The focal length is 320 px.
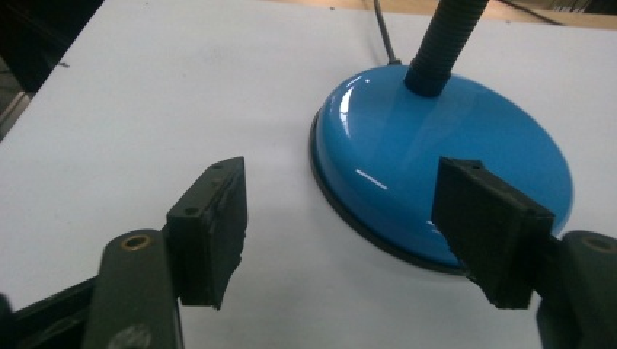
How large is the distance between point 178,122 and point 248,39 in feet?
0.36

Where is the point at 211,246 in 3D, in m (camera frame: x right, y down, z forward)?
(-0.020, 0.015, 0.067)

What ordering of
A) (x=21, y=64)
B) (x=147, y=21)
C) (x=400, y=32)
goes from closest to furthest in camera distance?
(x=147, y=21), (x=400, y=32), (x=21, y=64)

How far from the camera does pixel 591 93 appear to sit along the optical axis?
268 mm

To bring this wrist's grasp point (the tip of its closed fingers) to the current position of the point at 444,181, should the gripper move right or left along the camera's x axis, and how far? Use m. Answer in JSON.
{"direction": "right", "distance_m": 0.033}

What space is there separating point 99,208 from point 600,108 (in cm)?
35.6

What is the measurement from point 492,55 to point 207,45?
9.99 inches

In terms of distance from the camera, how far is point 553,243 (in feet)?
0.22

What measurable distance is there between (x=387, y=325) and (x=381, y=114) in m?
0.10

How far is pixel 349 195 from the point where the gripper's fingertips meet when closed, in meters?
0.04

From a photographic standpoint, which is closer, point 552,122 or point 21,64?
point 552,122

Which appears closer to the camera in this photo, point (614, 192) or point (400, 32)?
point (614, 192)

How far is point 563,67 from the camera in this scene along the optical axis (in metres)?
0.29

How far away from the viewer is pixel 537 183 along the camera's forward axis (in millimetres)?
152

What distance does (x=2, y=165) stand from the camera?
149mm

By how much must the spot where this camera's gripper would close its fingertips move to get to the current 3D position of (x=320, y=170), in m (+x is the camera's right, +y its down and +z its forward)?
(-0.004, -0.004, 0.051)

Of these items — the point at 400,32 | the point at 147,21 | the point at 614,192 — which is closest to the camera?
the point at 614,192

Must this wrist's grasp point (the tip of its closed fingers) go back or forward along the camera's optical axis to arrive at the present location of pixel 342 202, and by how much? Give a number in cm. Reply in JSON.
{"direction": "forward", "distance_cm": 3.9}

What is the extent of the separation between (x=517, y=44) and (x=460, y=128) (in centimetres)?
22.0

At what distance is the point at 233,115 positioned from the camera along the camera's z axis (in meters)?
0.19

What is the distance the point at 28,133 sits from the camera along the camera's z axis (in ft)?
0.54

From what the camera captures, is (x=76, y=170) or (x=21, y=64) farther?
(x=21, y=64)

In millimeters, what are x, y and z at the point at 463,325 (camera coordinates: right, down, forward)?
(63, 61, 127)

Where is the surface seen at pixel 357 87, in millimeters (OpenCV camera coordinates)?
(28, -51, 184)

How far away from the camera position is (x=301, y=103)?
20.8cm

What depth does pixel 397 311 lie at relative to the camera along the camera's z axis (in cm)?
12.7

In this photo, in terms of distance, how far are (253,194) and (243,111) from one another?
6.5 centimetres
